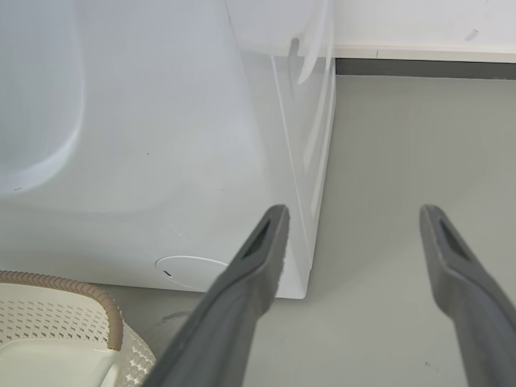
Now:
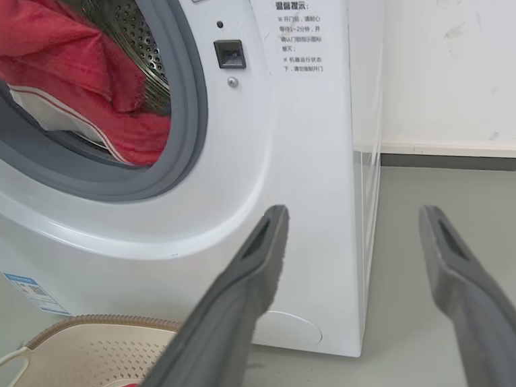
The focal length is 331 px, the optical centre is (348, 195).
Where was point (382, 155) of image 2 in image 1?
[338, 60]
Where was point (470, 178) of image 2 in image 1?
[441, 86]
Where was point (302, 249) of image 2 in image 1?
[195, 176]
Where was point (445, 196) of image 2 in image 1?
[412, 108]
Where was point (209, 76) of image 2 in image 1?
out of view
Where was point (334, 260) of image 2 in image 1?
[246, 191]
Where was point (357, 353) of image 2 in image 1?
[301, 295]
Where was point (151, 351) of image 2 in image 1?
[39, 309]
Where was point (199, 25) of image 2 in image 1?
out of view
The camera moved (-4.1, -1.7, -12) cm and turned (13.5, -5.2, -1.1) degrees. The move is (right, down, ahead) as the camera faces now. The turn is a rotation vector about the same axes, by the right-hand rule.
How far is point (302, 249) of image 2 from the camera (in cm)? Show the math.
Match in image 1: (195, 176)
Lens distortion: small
Without the rotation = (195, 176) rotated by (-13.5, 5.2, 1.1) degrees = (228, 251)
Parallax in x = 228 − 302 = -74 px
Pixels from centre = 228 − 348 = -120 px
Depth = (focal length × move right − pixels from centre × move ahead) ÷ parallax = (331 × (-4.1) − (-120) × (-12)) ÷ (-74) = (-1357.1 − 1440) ÷ (-74) = -2797.1 ÷ (-74) = 37.8 cm
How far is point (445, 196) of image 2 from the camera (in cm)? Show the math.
Match in image 1: (412, 108)
Lens distortion: small
Without the rotation = (412, 108) rotated by (-13.5, 5.2, 1.1) degrees = (442, 188)
Parallax in y = 188 − 196 = -8 px, too small to triangulate
Estimated depth ≈ 87.4 cm
